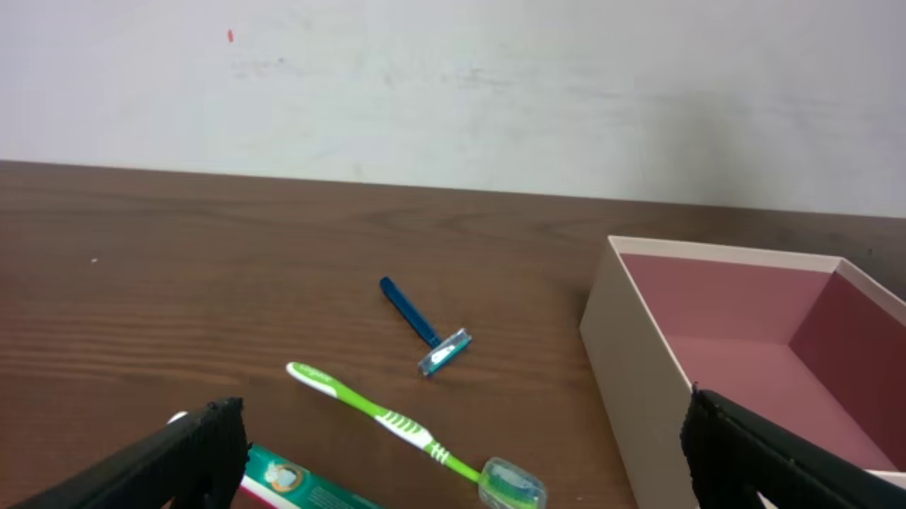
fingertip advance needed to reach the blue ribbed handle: 23.9 centimeters
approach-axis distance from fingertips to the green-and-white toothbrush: 9.1 centimeters
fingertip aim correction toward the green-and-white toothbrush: 2.9 centimeters to the right, 14.3 centimeters down
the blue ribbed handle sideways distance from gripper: 3.4 centimeters to the left
